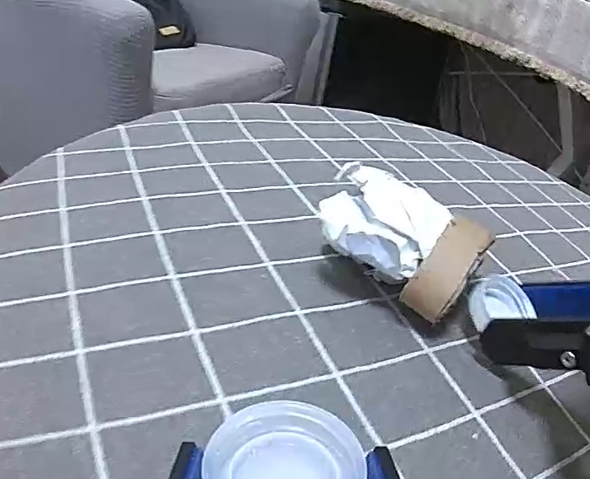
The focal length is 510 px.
[INFO] plastic lid pixel: (285, 477)
